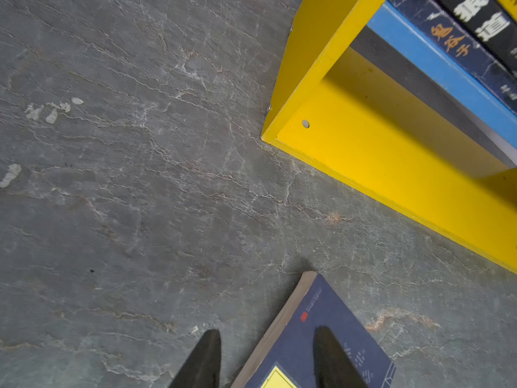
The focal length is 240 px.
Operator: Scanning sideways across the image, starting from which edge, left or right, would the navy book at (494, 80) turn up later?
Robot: left
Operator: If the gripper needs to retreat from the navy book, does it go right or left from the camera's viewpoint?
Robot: left
